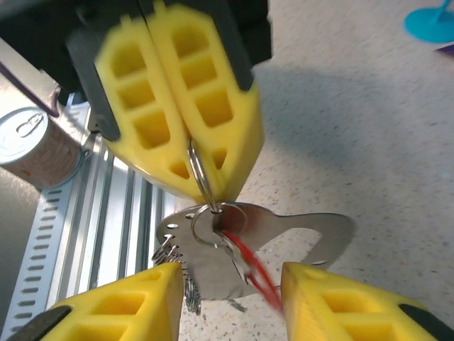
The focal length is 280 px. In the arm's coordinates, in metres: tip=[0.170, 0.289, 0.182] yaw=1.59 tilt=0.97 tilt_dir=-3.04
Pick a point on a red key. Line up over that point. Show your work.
Red key: at (250, 264)
Spot straight below the gripper: (254, 306)
Offset right in the image ≈ 0.006 m
Offset up in the image ≈ 0.004 m
Image right, in the arm's axes = (cos(yaw), sin(yaw)) = (cos(1.59), sin(1.59)) = (-0.019, 1.000)
Image up, in the arm's axes = (-sin(yaw), cos(yaw)) = (-1.000, -0.019)
Move = offset right * image right + offset up * image up = 0.006 * (-0.019, 1.000) + 0.004 * (-1.000, -0.019) = (-0.004, 0.006) m
Target = tip + move = (0.170, 0.289) + (-0.004, 0.006) = (0.166, 0.295) m
Length of the move = sqrt((-0.004)^2 + 0.006^2) = 0.007 m
Lined up before moving (within 0.02 m)? 0.007 < 0.02, so yes
